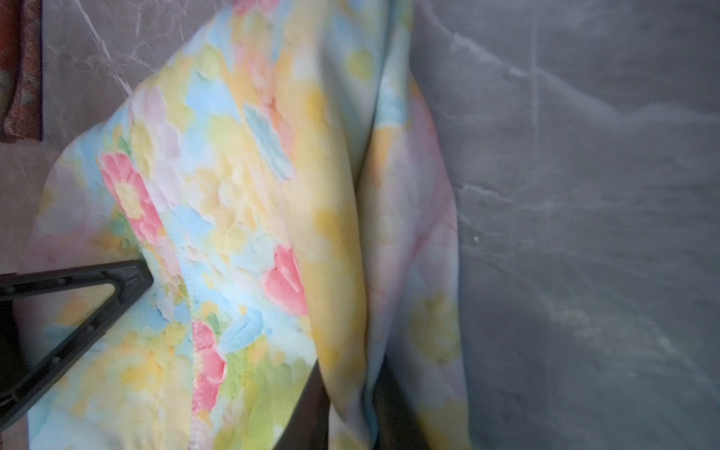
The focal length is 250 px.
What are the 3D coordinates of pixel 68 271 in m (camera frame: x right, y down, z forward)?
(-0.136, 0.024, 0.121)

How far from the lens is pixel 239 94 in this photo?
0.255 ft

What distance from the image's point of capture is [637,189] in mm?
67

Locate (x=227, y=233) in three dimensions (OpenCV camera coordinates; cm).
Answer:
(-5.0, 0.6, 10.2)

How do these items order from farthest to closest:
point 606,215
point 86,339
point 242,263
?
point 86,339, point 242,263, point 606,215

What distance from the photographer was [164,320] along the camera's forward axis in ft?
0.481

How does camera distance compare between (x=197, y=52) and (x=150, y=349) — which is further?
(x=150, y=349)

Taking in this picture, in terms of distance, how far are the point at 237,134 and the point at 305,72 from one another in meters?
0.035

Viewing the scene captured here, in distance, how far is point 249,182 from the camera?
0.091m

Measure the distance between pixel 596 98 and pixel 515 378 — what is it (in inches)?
3.20

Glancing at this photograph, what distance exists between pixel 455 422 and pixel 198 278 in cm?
11.7

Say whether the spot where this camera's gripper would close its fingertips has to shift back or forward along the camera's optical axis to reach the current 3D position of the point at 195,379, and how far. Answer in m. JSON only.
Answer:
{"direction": "forward", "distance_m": 0.024}

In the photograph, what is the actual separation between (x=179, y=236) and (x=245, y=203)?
45mm

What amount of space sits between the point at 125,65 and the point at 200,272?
16.7 cm

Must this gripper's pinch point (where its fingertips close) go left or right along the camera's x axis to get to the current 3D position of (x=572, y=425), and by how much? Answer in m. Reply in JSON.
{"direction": "right", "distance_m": 0.067}

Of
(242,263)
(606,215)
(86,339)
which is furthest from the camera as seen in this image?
(86,339)

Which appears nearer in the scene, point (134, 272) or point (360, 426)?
point (360, 426)

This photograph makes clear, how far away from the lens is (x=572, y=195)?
0.073 m

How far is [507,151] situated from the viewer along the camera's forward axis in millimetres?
80

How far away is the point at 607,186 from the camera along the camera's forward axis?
0.228 feet

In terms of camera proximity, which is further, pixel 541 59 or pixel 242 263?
pixel 242 263

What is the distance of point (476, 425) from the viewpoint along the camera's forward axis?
0.086 metres

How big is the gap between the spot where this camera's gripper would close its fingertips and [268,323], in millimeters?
36

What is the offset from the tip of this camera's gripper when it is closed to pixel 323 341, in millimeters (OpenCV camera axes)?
(-7, -19, -26)

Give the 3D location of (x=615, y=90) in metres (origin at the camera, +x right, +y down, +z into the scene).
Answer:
(0.071, -0.032, 0.068)

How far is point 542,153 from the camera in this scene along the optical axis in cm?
7.5

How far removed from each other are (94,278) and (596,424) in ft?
0.687
